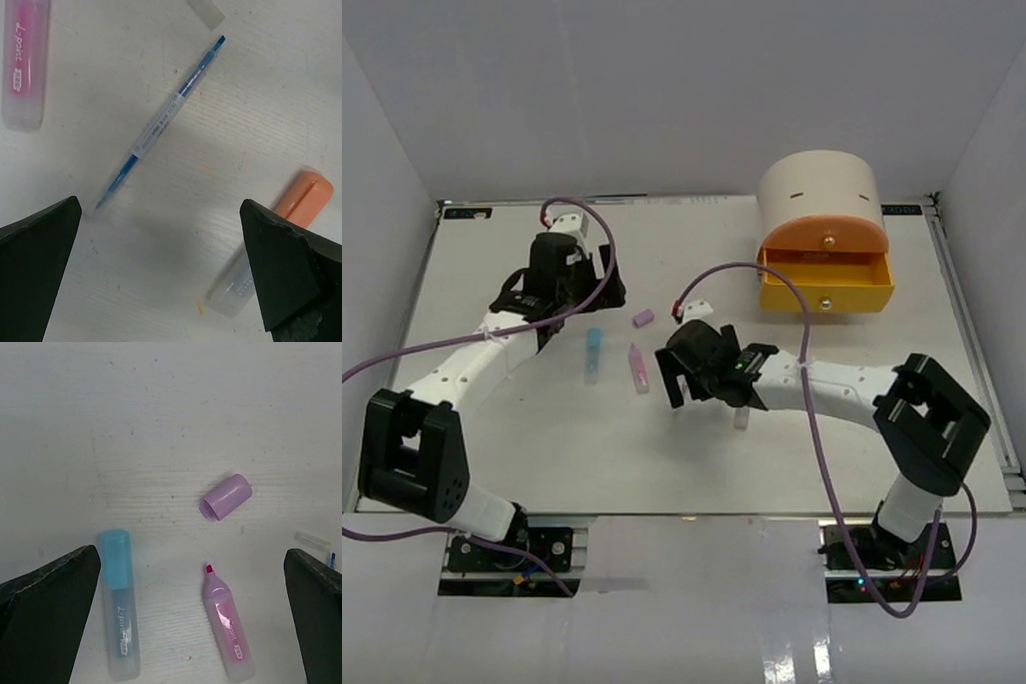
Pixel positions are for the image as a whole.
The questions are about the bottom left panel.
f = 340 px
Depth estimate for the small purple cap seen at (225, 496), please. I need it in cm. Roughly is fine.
29
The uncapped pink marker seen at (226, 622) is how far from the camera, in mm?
287
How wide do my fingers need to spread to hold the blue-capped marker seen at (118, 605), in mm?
24
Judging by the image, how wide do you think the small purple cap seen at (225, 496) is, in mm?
25
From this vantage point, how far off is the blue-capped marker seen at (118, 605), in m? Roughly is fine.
0.27
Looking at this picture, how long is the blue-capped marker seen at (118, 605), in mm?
124
